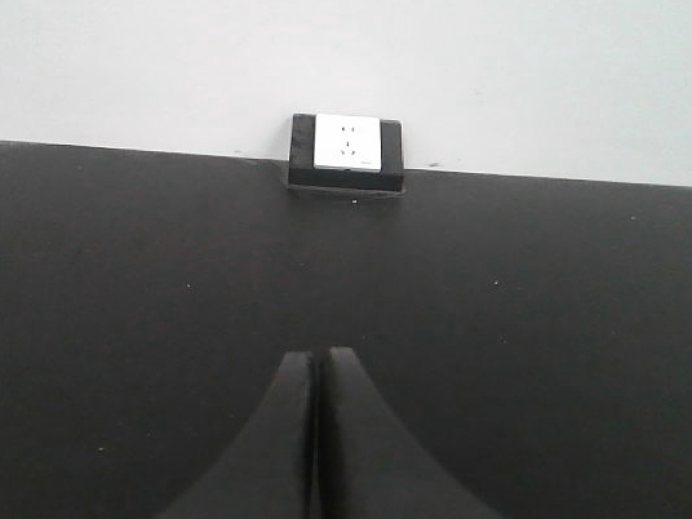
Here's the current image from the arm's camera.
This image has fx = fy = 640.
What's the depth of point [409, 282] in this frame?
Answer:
The distance from the camera to point [409, 282] is 62.2 cm.
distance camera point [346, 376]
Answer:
The distance from the camera to point [346, 376] is 10.8 cm.
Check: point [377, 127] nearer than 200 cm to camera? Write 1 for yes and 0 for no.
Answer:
1
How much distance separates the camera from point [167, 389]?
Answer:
Measured from the camera, point [167, 389] is 45.2 cm away.
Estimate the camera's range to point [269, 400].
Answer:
Along the camera's viewing axis, point [269, 400] is 9.5 cm out.
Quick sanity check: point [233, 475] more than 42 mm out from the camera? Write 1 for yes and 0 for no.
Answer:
1
